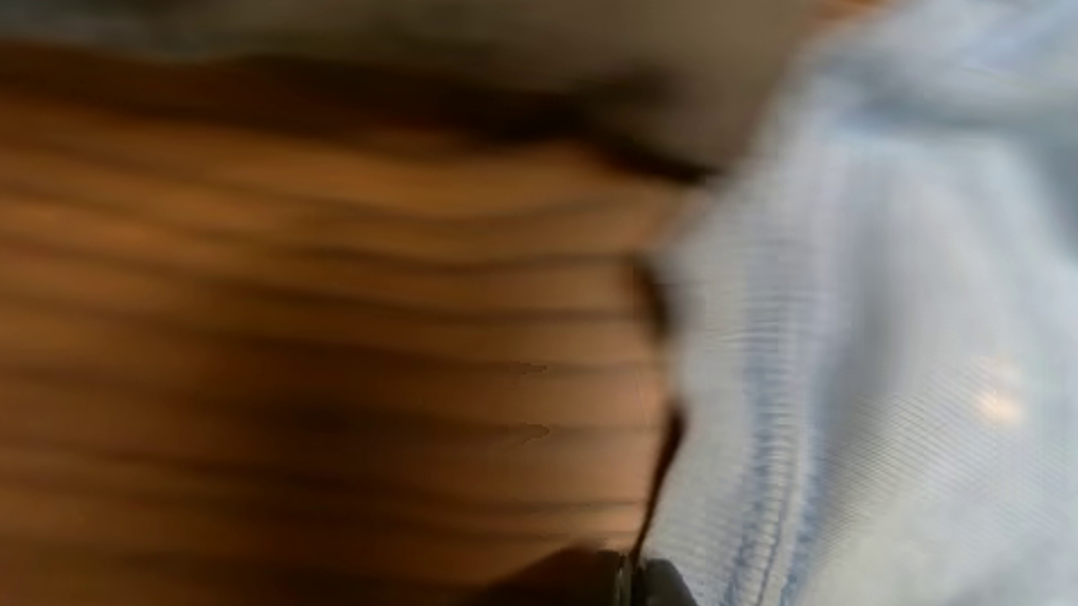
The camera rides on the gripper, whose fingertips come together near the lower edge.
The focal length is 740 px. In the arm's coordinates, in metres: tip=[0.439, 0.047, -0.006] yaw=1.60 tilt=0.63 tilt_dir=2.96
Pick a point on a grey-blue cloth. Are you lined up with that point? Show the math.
Grey-blue cloth: at (1008, 518)
Going straight down, the gripper lands at: (623, 583)
Offset right in the image ≈ 0.057 m
Offset up in the image ≈ 0.008 m
Image right, in the arm's axes = (cos(yaw), sin(yaw)) = (cos(1.60), sin(1.60)) = (-0.029, 1.000)
Image up, in the arm's axes = (-sin(yaw), cos(yaw)) = (-1.000, -0.029)
Move = offset right · image right + offset up · image up = 0.057 · (-0.029, 1.000) + 0.008 · (-1.000, -0.029) = (-0.010, 0.057) m
New position = tip + move = (0.439, 0.047) + (-0.010, 0.057) = (0.429, 0.104) m
Length of the move = √((-0.010)² + 0.057²) = 0.058 m
Lined up (within 0.02 m)? 0.058 ≥ 0.02, so no
